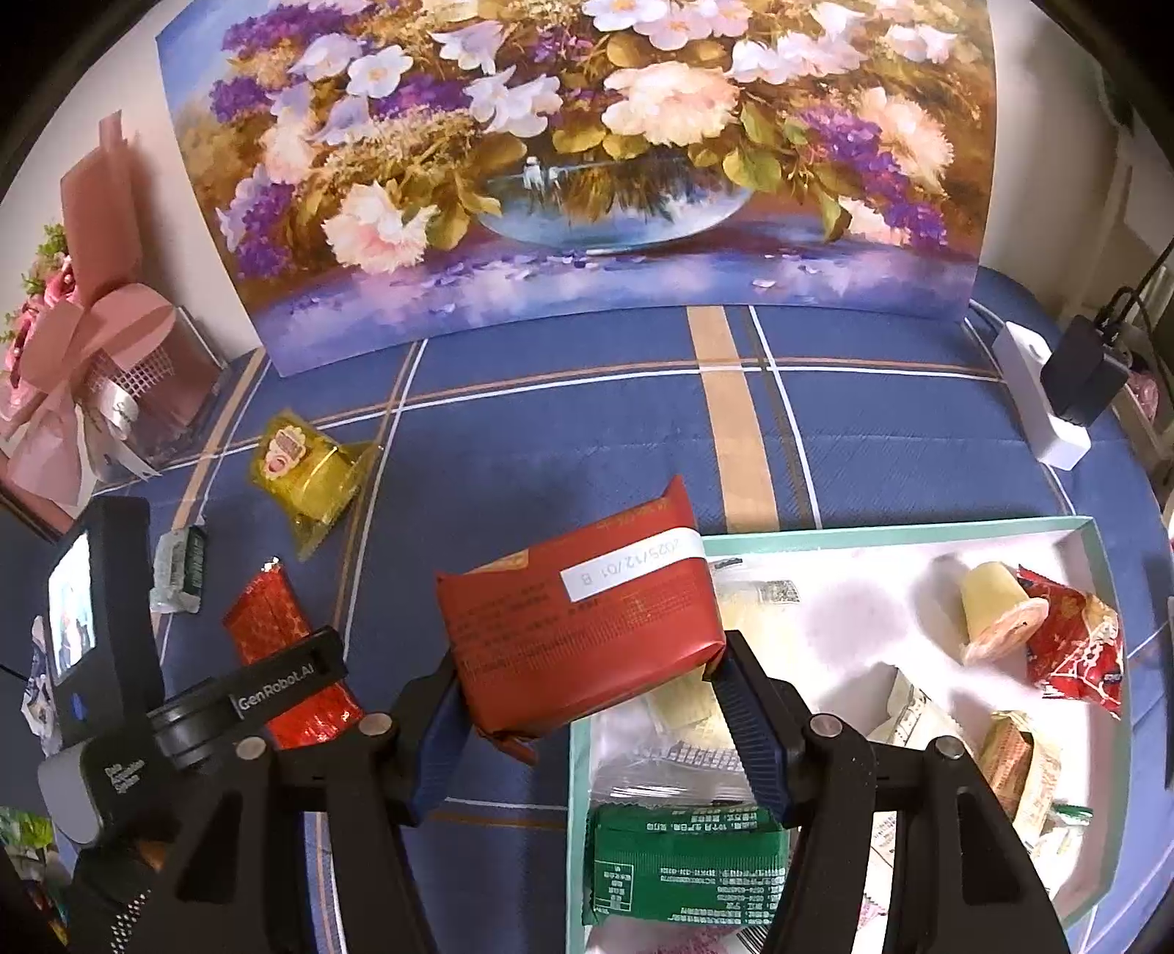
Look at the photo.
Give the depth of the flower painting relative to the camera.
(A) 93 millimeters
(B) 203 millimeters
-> B
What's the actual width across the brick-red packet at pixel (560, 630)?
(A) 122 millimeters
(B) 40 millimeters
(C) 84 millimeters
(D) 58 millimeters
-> B
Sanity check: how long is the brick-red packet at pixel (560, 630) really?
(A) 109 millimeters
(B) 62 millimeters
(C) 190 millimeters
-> B
